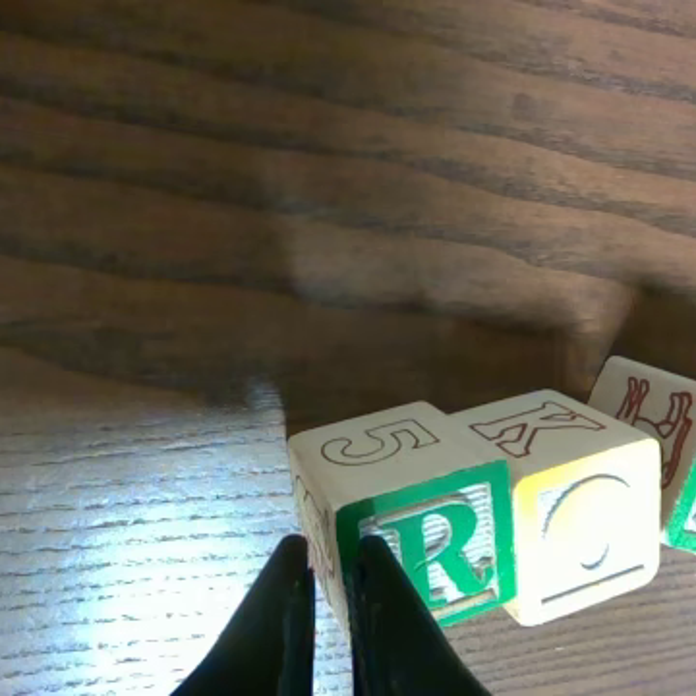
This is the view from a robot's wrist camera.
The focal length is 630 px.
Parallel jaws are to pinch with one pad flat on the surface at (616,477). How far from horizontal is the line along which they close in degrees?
89 deg
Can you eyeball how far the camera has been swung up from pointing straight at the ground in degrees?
23 deg
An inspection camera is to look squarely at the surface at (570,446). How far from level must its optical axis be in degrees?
4 deg
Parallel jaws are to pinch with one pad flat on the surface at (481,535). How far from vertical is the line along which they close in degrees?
3 deg
